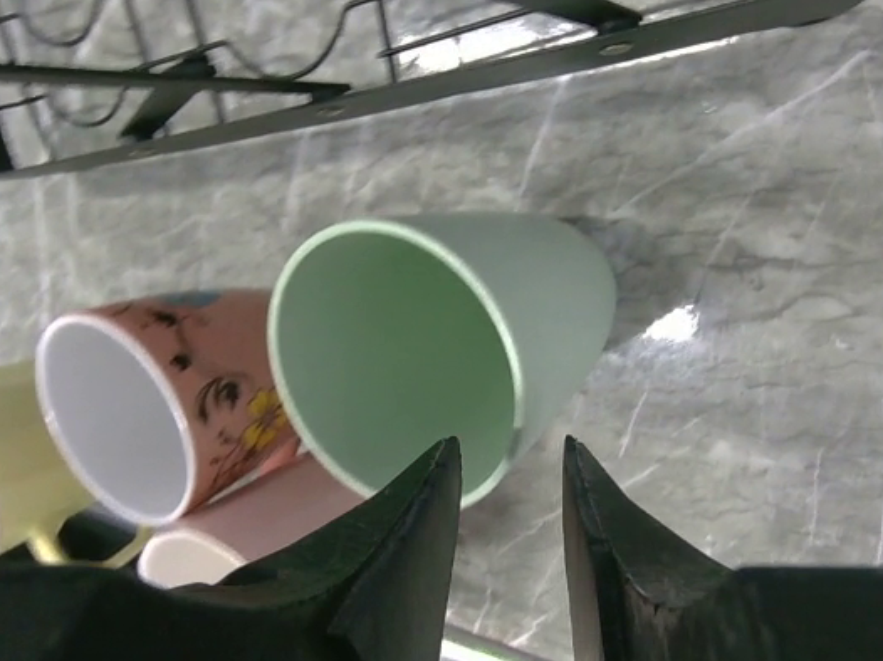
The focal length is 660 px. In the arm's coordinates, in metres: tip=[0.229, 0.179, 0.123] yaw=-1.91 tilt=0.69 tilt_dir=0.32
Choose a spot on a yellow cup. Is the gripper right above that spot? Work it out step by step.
Yellow cup: pixel (32, 492)
Where the gripper would land: (525, 443)
Gap right in the image ≈ -0.248 m
Gap up in the image ≈ -0.078 m
Image right, in the arm's axes = (cos(yaw), sin(yaw)) = (cos(-1.91), sin(-1.91)) = (-0.333, -0.943)
Image up, in the arm's axes = (-sin(yaw), cos(yaw)) = (0.943, -0.333)
Move = gap right · image right + gap up · image up = -0.248 · (-0.333, -0.943) + (-0.078) · (0.943, -0.333) = (0.009, 0.260) m
Target = tip + move = (0.229, 0.179) + (0.009, 0.260) = (0.238, 0.439) m
Length of the move = √(0.009² + 0.260²) = 0.260 m
Lined up (within 0.02 m)? 0.260 ≥ 0.02, so no
